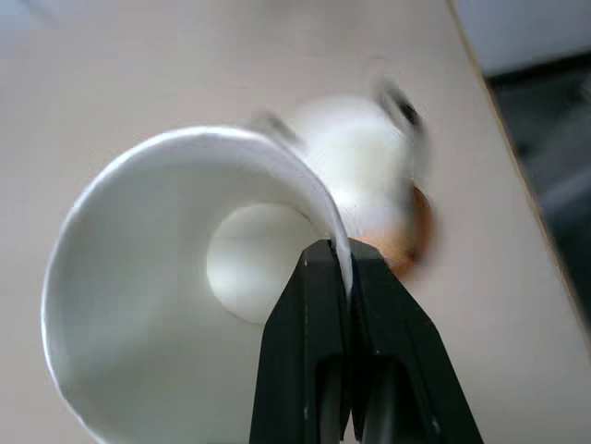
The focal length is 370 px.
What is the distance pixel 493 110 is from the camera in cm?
32.2

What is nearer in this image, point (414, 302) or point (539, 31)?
point (414, 302)

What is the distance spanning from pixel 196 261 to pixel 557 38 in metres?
1.115

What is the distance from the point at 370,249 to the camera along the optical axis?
79mm

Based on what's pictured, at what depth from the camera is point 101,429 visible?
7.5cm

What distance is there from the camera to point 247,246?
145 mm

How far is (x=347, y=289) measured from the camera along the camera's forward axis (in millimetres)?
72

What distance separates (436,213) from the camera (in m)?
0.294

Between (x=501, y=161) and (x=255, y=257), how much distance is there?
25.3 cm

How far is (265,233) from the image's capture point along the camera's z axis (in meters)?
0.144

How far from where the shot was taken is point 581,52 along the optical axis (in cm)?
91.2

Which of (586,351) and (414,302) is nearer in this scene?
(414,302)

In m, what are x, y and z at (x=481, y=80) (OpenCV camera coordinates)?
(0.176, -0.135, 0.341)

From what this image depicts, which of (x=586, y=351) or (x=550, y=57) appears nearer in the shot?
(x=586, y=351)

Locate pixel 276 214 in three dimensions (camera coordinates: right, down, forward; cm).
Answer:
(-0.7, -0.4, 14.1)

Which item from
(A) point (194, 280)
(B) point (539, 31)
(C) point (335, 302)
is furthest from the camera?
(B) point (539, 31)

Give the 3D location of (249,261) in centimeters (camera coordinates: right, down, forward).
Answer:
(-1.8, 1.5, 14.4)

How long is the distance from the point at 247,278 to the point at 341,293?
7.9 cm

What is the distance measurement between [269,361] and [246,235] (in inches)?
3.48

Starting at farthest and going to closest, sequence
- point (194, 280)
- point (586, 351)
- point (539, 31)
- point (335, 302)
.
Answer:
1. point (539, 31)
2. point (586, 351)
3. point (194, 280)
4. point (335, 302)

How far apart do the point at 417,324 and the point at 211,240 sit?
0.328 feet

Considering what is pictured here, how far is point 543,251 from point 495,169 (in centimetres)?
7.6

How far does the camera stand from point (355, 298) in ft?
0.225
